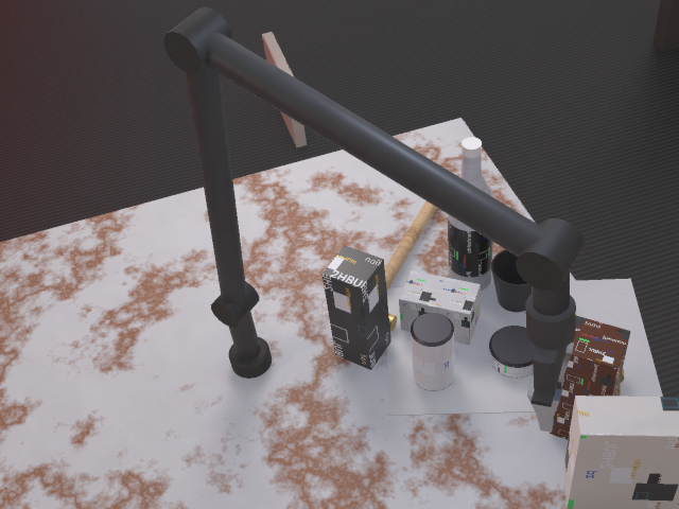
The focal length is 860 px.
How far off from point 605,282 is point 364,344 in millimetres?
449

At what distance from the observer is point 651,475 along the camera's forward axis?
113.2cm

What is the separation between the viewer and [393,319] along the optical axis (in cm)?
145.1

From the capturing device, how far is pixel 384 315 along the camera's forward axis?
1.384 meters

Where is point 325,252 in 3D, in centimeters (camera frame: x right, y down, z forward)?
(-2.7, -0.3, 161.5)

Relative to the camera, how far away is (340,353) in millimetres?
1429

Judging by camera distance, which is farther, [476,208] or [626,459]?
[626,459]

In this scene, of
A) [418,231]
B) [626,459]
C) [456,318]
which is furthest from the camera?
[418,231]

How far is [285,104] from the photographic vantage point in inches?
36.78

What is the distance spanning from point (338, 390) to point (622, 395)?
0.441 m

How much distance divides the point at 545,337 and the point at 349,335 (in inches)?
19.05

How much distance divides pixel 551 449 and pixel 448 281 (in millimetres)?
314

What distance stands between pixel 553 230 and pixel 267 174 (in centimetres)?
98.9

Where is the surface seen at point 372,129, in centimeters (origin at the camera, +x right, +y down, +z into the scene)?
(3.6, -13.3, 92.0)

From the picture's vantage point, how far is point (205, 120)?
1.035m

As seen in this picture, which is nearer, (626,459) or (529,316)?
(529,316)

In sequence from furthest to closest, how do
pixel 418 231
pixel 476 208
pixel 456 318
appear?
pixel 418 231, pixel 456 318, pixel 476 208

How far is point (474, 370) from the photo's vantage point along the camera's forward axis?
4.564 feet

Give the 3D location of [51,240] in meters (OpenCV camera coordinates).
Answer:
(-0.573, -0.028, 1.716)

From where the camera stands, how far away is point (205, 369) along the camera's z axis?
1449mm

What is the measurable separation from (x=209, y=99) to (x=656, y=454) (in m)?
0.710

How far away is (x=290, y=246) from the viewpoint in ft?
5.367
